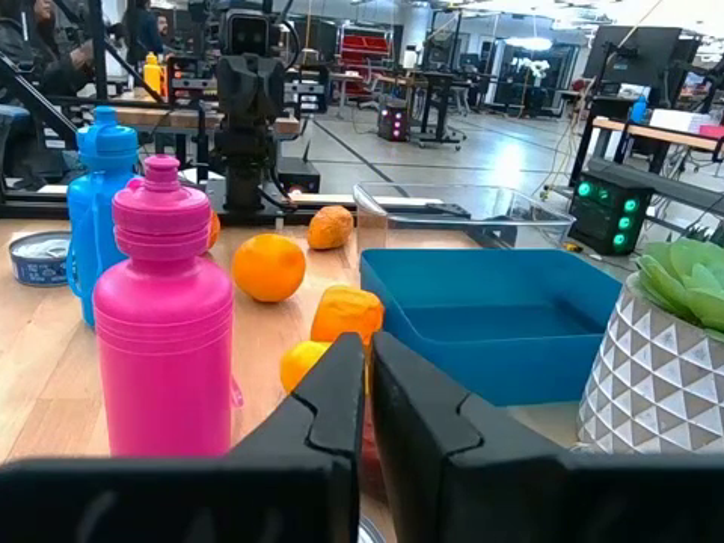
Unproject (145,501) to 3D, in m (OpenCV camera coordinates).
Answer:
(-0.016, 0.017, 0.035)

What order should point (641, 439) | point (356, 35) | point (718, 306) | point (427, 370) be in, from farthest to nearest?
point (356, 35) > point (641, 439) > point (718, 306) > point (427, 370)

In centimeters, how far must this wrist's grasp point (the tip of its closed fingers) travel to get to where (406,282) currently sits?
43.2

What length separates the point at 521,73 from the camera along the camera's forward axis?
566.3 centimetres

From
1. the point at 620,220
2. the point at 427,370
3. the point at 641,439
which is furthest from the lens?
the point at 620,220

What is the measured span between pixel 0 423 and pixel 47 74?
6.456ft

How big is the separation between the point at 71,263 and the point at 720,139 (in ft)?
11.324

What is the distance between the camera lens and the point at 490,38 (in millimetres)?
5524

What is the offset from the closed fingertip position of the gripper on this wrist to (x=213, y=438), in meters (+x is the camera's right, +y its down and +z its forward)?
(-0.088, 0.079, 0.170)

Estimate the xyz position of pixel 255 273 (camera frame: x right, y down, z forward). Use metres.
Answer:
(-0.109, 0.002, 0.493)

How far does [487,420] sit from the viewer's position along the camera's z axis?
6.8 cm

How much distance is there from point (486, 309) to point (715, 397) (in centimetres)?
29.1

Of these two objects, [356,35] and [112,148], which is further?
[356,35]

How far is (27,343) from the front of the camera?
0.402 meters

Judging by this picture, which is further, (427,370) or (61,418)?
(61,418)

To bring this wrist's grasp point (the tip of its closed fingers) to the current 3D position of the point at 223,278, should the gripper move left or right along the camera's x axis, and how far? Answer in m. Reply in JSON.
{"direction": "left", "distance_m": 0.077}

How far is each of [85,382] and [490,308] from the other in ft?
1.382

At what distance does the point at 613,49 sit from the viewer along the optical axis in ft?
12.409

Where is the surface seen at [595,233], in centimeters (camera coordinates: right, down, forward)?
(160.4, -26.7, 351.6)

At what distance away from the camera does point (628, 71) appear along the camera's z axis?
374.2 cm

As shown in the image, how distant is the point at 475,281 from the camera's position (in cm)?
56.5

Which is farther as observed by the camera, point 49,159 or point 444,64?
point 444,64

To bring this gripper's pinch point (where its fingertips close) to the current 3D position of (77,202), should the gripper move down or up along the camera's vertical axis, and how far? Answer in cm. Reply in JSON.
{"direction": "up", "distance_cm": 7.4}

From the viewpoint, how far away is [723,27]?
12.222ft

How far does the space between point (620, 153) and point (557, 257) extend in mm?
3643

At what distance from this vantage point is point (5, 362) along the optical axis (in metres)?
0.376

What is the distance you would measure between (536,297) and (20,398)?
1.727 feet
